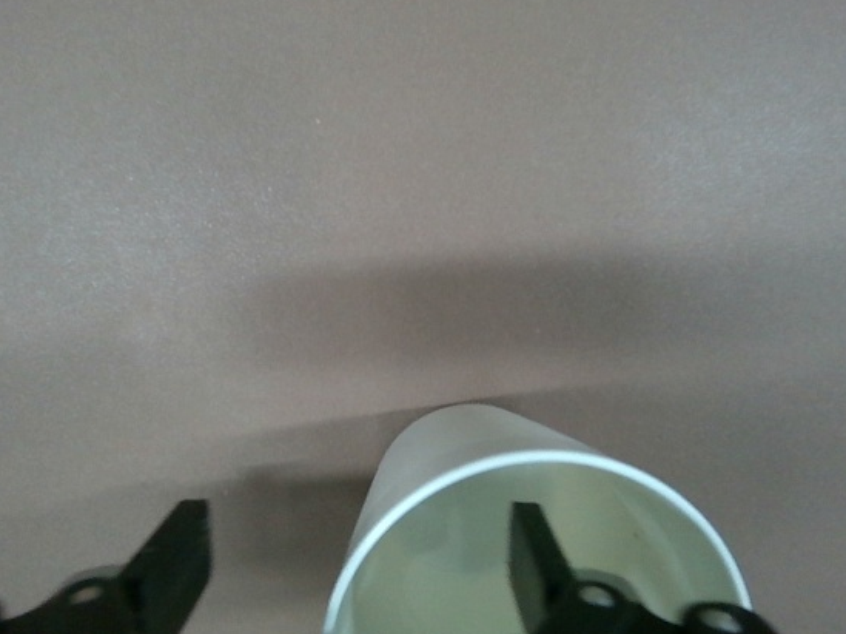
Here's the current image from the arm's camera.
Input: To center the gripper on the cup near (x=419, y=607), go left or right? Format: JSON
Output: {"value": "right"}
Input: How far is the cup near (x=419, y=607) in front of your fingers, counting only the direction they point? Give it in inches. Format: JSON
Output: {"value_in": 0.4}
